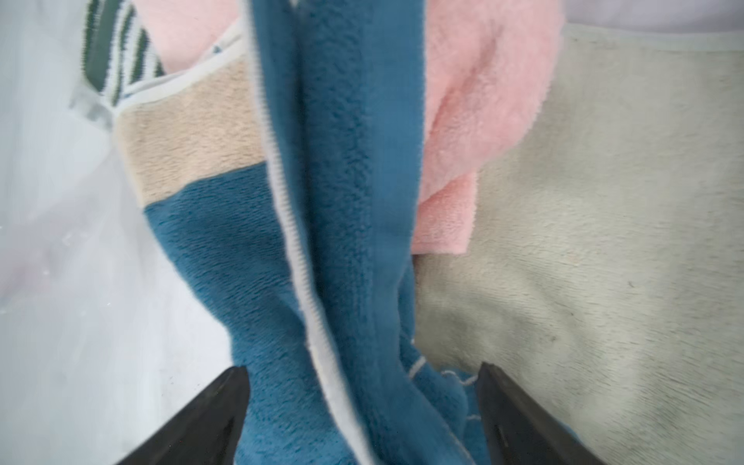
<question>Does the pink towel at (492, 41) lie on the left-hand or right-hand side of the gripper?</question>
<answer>right</answer>
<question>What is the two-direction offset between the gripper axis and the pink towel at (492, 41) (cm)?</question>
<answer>right 4 cm; up 10 cm</answer>
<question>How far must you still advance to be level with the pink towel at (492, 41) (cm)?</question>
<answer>about 5 cm</answer>
